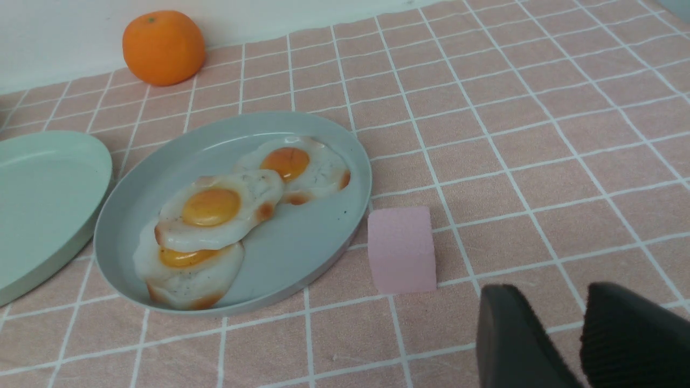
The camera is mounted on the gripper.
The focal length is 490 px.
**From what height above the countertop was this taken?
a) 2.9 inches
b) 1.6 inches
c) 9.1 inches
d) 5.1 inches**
c

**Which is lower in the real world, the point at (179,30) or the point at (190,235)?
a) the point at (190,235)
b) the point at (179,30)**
a

